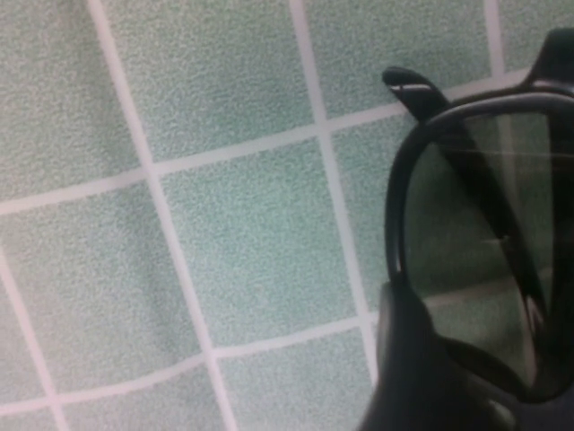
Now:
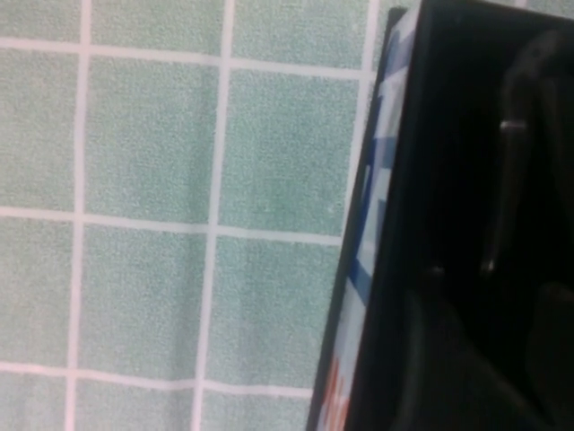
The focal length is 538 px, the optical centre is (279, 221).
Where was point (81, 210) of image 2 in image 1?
out of view
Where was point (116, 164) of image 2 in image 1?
out of view
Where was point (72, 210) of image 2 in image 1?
out of view
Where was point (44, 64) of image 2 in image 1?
out of view
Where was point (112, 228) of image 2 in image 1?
out of view
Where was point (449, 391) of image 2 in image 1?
on the gripper
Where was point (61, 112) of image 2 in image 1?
out of view
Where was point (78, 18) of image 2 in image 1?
out of view
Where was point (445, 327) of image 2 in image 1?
on the gripper
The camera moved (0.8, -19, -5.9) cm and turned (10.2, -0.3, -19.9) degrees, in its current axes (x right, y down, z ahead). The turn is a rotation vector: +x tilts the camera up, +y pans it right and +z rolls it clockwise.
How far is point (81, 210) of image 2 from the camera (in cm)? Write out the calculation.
Match in image 1: out of view, so can't triangulate
Depth ≈ 15.7 cm
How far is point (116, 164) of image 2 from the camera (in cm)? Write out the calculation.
Match in image 1: out of view, so can't triangulate
Depth ≈ 15.5 cm
